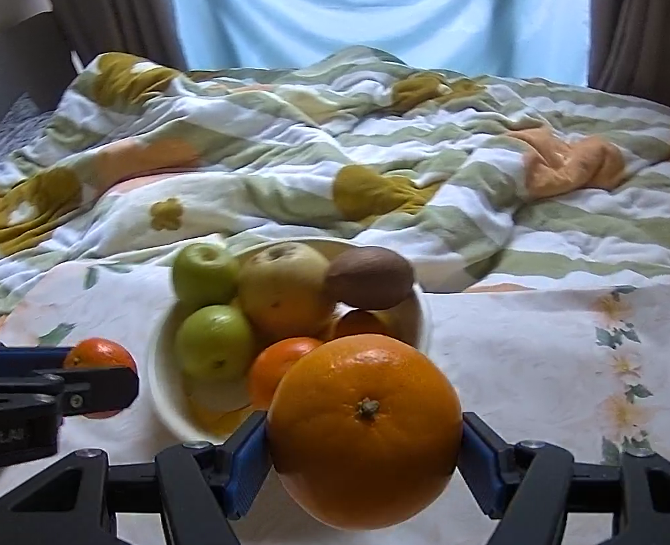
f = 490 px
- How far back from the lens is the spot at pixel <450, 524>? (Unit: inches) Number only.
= 9.3
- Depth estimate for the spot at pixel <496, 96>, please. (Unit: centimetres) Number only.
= 97.6
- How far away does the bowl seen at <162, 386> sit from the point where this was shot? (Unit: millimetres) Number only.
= 301
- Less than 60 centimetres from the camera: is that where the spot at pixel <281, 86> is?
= no
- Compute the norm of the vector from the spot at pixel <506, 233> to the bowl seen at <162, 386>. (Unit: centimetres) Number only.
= 52.8
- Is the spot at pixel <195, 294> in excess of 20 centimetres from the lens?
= yes
